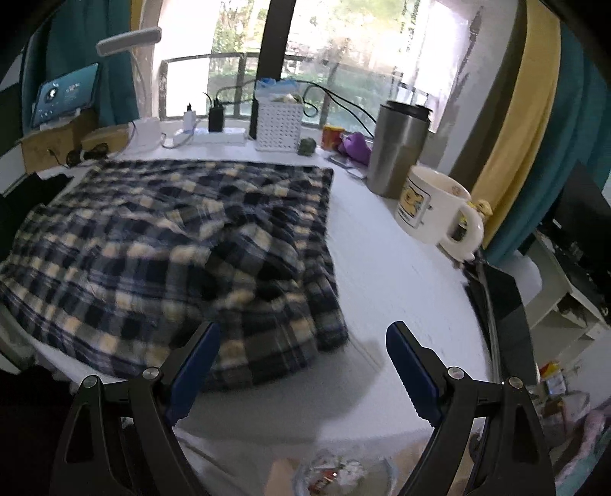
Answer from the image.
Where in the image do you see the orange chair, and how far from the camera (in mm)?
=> I can't tell, because I don't see any orange chair.
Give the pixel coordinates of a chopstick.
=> I can't answer that: there isn't a chopstick in the photo.
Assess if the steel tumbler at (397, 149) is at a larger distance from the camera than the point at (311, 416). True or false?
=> true
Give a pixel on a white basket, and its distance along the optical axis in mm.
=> (279, 126), 448 millimetres
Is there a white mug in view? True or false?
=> true
